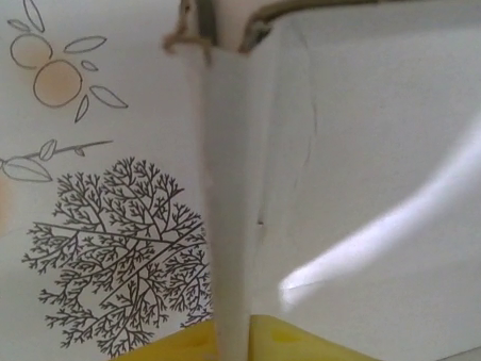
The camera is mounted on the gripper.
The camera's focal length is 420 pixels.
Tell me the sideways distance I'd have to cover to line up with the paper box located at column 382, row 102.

For the fingers to line up with the paper box, the hand should shift 41 mm right.

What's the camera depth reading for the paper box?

Looking through the camera, the paper box is about 119 mm away.

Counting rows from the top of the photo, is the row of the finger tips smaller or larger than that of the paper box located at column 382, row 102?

The row number is larger for the finger tips.

